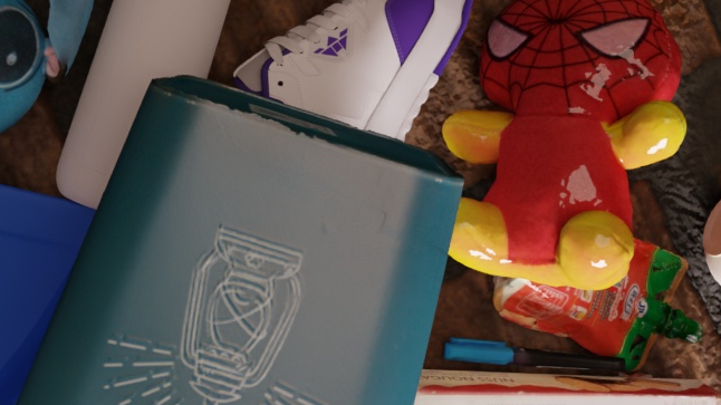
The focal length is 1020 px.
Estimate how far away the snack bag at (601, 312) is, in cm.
68.6
